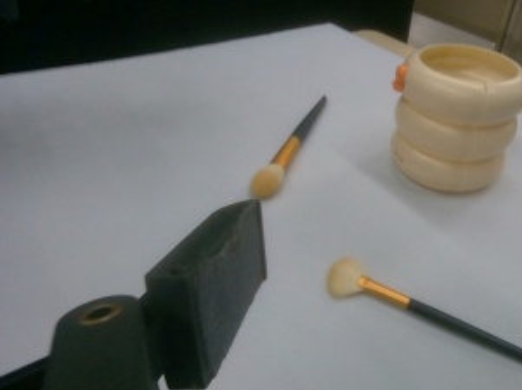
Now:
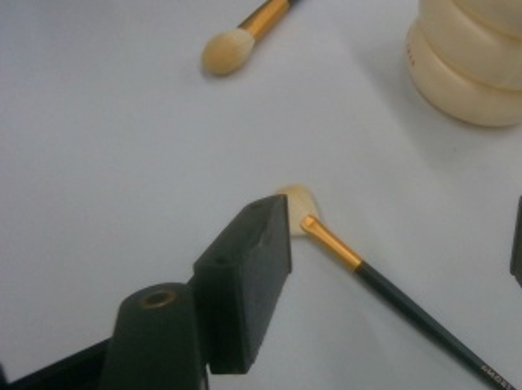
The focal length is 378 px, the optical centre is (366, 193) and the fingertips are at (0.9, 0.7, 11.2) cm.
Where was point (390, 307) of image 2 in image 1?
[441, 328]
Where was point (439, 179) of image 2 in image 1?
[445, 233]
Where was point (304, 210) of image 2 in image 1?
[356, 273]
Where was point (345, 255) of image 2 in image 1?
[396, 297]
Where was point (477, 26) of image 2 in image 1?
[440, 124]
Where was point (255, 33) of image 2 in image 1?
[283, 164]
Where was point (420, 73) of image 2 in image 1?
[408, 165]
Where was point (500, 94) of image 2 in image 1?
[469, 166]
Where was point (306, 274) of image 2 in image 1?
[365, 318]
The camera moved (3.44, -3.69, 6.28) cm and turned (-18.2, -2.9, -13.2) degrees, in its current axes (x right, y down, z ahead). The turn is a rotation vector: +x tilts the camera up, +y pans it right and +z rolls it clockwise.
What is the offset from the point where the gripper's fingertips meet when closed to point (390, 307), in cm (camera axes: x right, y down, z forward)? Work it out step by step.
In image 1: (441, 328)
Lens distortion: small
With the camera's turn undone = (441, 328) rotated by (18.2, 2.9, 13.2) degrees = (438, 219)
Disparity in y = 219 - 307 = -88 px
Pixels from centre = 219 - 193 = 26 px
Depth = (focal length * move down - pixels from centre * move ahead) / disparity = (378 * (-3.69) - 26 * 6.28) / (-88) = (-1394.82 - 163.28) / (-88) = -1558.1 / (-88) = 17.7 cm
Right of the camera = (x - centre x) * depth / focal length = (390 - 366) * 17.7 / 378 = 1.1 cm
Down from the camera = (y - centre y) * depth / focal length = (307 - 193) * 17.7 / 378 = 5.3 cm
From the fingertips = (right, down, depth) - fingertips = (1.1, 5.3, 17.7) - (0.9, 0.7, 11.2) = (0.2, 4.6, 6.5) cm
Would the fingertips close on that exact spot? no
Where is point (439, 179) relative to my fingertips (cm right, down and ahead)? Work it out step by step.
In image 1: (445, 233)
Lens distortion: small
With the camera's turn undone = (445, 233) rotated by (18.2, 2.9, 13.2) degrees = (469, 132)
Disparity in y = 132 - 179 = -47 px
Pixels from centre = 132 - 193 = -61 px
Depth = (focal length * move down - pixels from centre * move ahead) / disparity = (378 * (-3.69) - (-61) * 6.28) / (-47) = (-1394.82 - (-383.08)) / (-47) = -1011.74 / (-47) = 21.5 cm
Right of the camera = (x - centre x) * depth / focal length = (439 - 366) * 21.5 / 378 = 4.2 cm
Down from the camera = (y - centre y) * depth / focal length = (179 - 193) * 21.5 / 378 = -0.8 cm
From the fingertips = (right, down, depth) - fingertips = (4.2, -0.8, 21.5) - (0.9, 0.7, 11.2) = (3.3, -1.5, 10.3) cm
Would the fingertips close on that exact spot? no
